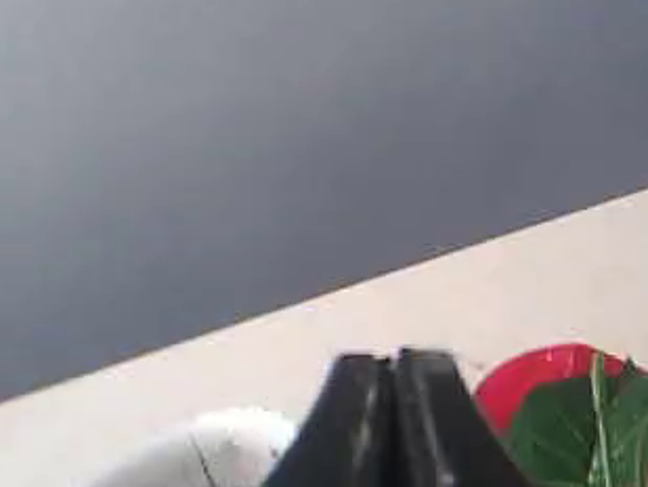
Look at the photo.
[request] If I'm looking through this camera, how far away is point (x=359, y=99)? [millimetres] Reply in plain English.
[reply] Measured from the camera, point (x=359, y=99) is 987 mm away.
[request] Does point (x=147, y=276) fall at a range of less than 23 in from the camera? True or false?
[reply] False
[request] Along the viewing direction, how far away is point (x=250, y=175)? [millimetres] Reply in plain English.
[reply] The range from the camera to point (x=250, y=175) is 1050 mm.
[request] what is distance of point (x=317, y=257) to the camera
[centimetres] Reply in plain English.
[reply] The distance between the lens and point (x=317, y=257) is 108.3 cm.
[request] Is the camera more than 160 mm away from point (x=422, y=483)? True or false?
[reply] False
